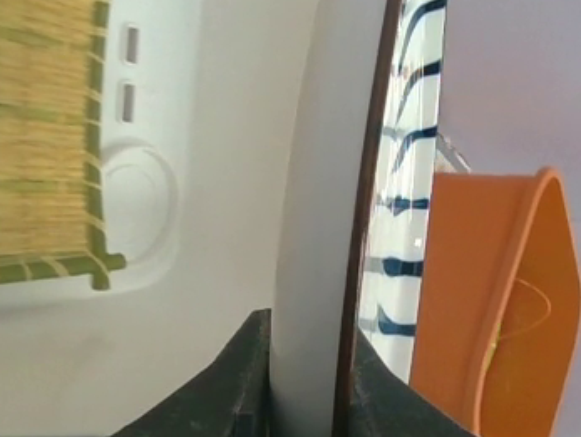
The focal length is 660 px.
For this image, determine the depth of the spot at pixel (208,382). Answer in a sentence. It's roughly 9.9 cm from the lens.
For this image, determine the depth of the spot at pixel (528,248). Answer in a sentence. It's roughly 77.9 cm from the lens.
For this image, determine the depth of the spot at pixel (451,434). Answer in a sentence. It's roughly 7.9 cm from the lens.
For this image, determine the depth of the spot at pixel (20,272). Answer in a sentence. It's roughly 31.4 cm from the lens.
For this image, determine the depth of the spot at pixel (96,169). Answer in a sentence. It's roughly 35.1 cm from the lens.
